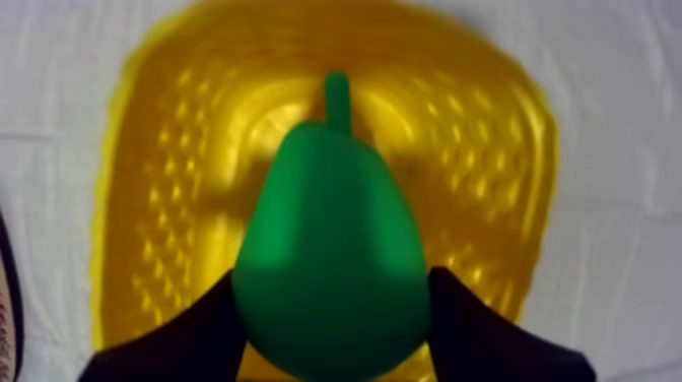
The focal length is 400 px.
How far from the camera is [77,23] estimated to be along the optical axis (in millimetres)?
201

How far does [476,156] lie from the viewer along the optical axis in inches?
7.68

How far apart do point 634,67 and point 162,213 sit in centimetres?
35.0

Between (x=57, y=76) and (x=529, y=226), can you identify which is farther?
(x=57, y=76)

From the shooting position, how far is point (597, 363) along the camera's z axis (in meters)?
0.291

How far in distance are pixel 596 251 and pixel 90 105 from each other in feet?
1.258

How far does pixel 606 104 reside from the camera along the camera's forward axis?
0.253 metres

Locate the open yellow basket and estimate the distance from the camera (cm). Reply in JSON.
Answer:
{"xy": [183, 152], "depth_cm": 17.9}

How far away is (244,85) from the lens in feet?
0.671

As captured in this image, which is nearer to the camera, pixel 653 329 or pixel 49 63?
pixel 49 63

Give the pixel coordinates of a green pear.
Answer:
[330, 254]

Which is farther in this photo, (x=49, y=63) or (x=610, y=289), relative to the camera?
(x=610, y=289)

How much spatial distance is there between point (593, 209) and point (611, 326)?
12.0 centimetres

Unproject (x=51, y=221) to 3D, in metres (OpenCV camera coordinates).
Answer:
(-0.210, 0.020, 0.216)

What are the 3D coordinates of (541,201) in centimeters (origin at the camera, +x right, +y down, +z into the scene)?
(8.4, 0.4, 16.1)

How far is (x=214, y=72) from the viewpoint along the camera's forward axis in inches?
6.67

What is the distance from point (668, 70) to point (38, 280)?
546 millimetres

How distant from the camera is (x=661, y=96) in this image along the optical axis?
0.259 metres

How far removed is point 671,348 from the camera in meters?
0.309
